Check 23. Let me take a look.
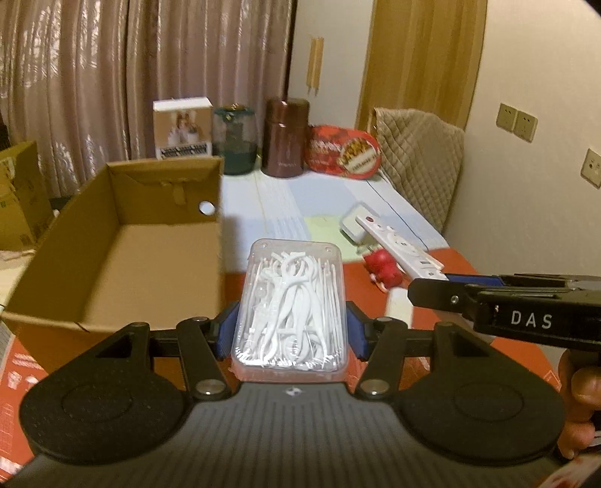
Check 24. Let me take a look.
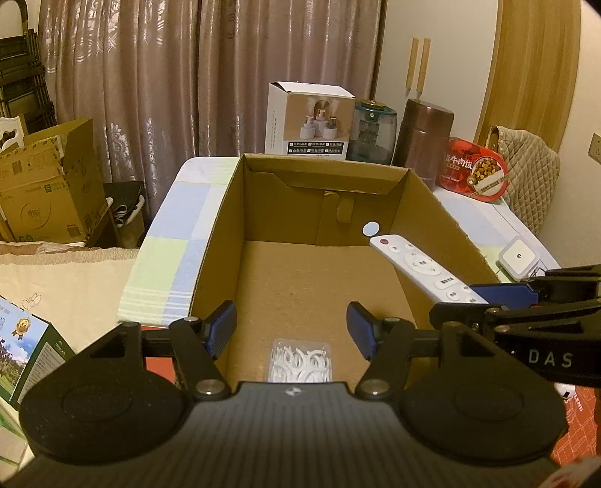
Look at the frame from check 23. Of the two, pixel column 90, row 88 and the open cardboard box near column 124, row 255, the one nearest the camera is the open cardboard box near column 124, row 255.
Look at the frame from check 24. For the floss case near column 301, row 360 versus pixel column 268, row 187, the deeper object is pixel column 268, row 187.
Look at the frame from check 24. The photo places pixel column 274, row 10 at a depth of 1.002 m.
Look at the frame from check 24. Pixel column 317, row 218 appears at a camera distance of 0.363 m.
